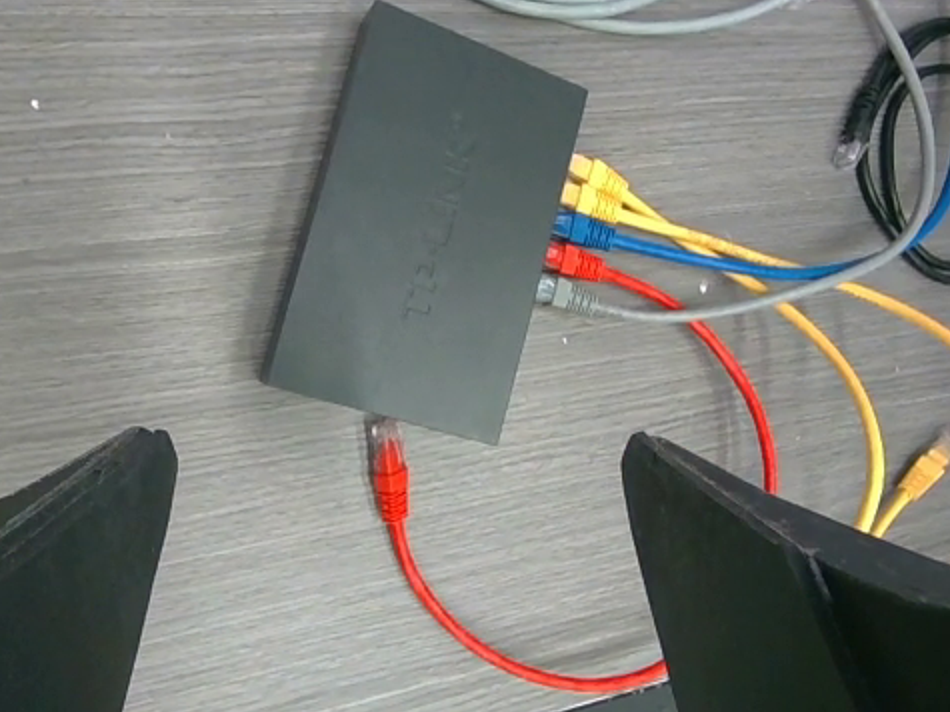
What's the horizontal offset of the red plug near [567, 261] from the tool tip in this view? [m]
Right 0.071 metres
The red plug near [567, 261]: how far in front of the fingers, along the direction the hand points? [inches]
About 6.6 inches
